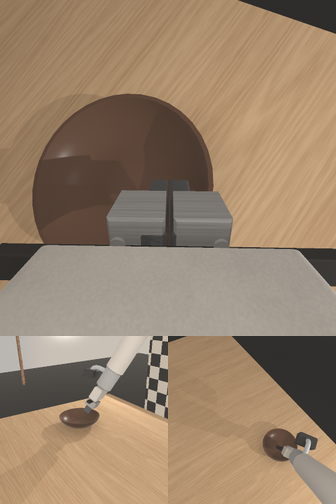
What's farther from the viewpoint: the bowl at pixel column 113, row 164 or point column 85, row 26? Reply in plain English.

That's point column 85, row 26.

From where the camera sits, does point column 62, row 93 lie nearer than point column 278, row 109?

No

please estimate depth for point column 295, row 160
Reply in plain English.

Roughly 13.6 centimetres from the viewpoint.

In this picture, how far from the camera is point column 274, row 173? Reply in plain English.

Point column 274, row 173 sits about 13.6 centimetres away.

